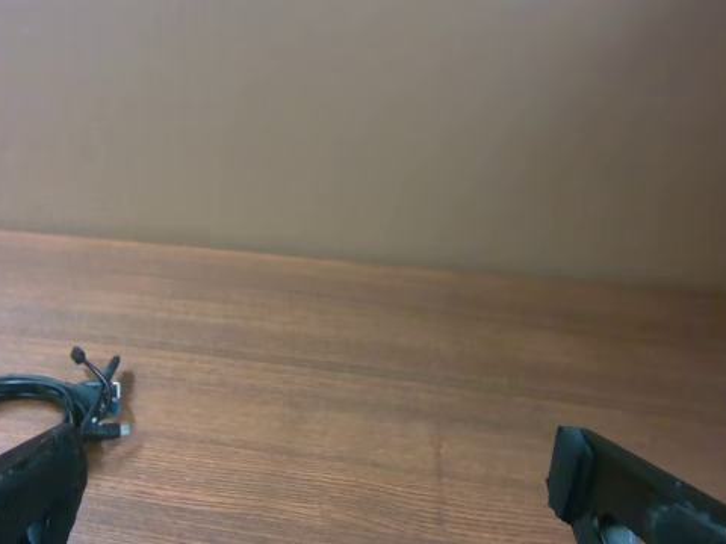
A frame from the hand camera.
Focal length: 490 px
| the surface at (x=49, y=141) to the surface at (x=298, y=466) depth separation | 26 centimeters |
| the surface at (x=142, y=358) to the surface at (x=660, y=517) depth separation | 34 centimeters |
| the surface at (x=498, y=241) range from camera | 64 centimeters |
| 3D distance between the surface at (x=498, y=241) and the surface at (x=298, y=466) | 42 centimeters |
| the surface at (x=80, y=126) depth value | 58 centimeters |
